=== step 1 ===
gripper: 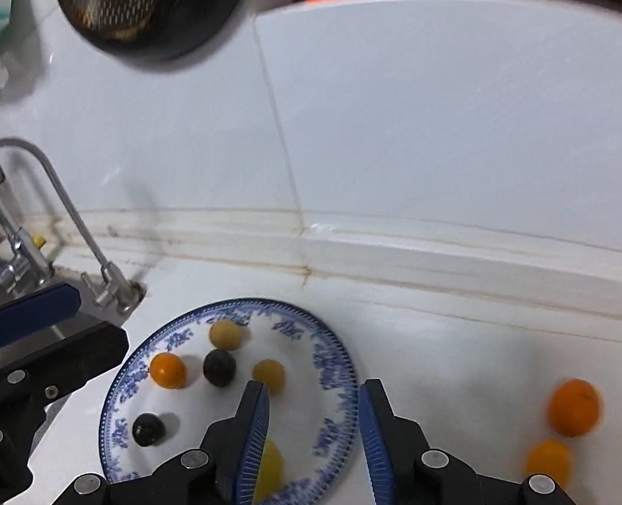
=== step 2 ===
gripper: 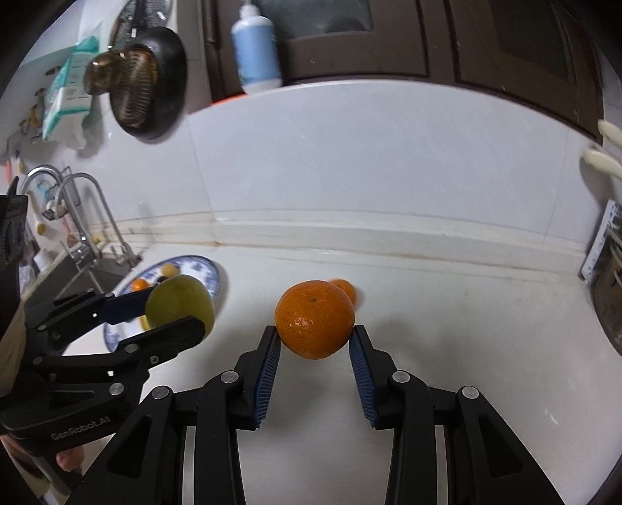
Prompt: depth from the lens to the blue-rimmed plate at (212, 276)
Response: 33.1 cm

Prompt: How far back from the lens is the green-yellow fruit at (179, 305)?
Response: 12.9 cm

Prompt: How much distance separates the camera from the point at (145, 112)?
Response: 25.3 cm

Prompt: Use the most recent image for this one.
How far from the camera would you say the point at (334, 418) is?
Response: 17.5 cm

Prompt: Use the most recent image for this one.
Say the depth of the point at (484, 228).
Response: 28.3 cm

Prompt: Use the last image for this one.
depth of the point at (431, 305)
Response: 26.3 cm

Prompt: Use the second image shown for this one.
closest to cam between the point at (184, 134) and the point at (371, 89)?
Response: The point at (371, 89)

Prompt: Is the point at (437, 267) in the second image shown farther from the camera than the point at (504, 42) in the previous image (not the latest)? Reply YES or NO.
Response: YES

